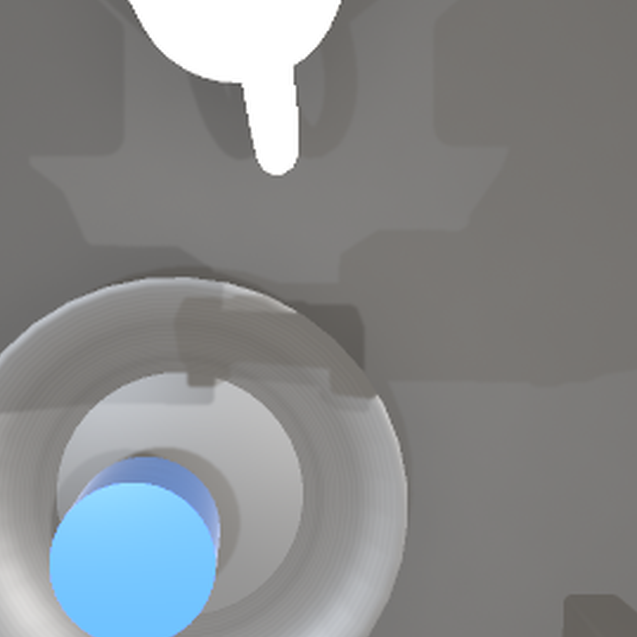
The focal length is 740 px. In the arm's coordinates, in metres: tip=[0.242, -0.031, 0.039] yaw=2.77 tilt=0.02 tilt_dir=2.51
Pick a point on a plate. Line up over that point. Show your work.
Plate: at (219, 420)
Going straight down, the gripper lands at: (259, 422)
Offset right in the picture ≈ -0.014 m
Offset up in the picture ≈ 0.000 m
Picture right, in the arm's axes = (cos(yaw), sin(yaw)) = (cos(2.77), sin(2.77)) = (-0.932, 0.363)
Picture up, in the arm's axes = (-sin(yaw), cos(yaw)) = (-0.363, -0.932)
Move = offset right * picture right + offset up * picture up = -0.014 * (-0.932, 0.363) + 0.000 * (-0.363, -0.932) = (0.013, -0.005) m
Goal = tip + move = (0.242, -0.031) + (0.013, -0.005) = (0.255, -0.036) m
Length of the move = sqrt(0.013^2 + (-0.005)^2) = 0.014 m
Lined up already (within 0.02 m)? 0.014 < 0.02, so yes
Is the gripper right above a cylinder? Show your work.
Cylinder: at (136, 552)
Going straight down, the gripper lands at: (259, 422)
Offset right in the picture ≈ -0.037 m
Offset up in the picture ≈ -0.034 m
Picture right, in the arm's axes = (cos(yaw), sin(yaw)) = (cos(2.77), sin(2.77)) = (-0.932, 0.363)
Picture up, in the arm's axes = (-sin(yaw), cos(yaw)) = (-0.363, -0.932)
Move = offset right * picture right + offset up * picture up = -0.037 * (-0.932, 0.363) + (-0.034) * (-0.363, -0.932) = (0.047, 0.018) m
Goal = tip + move = (0.242, -0.031) + (0.047, 0.018) = (0.289, -0.013) m
Length of the move = sqrt(0.047^2 + 0.018^2) = 0.050 m
Lined up (within 0.02 m)? 0.050 >= 0.02, so no
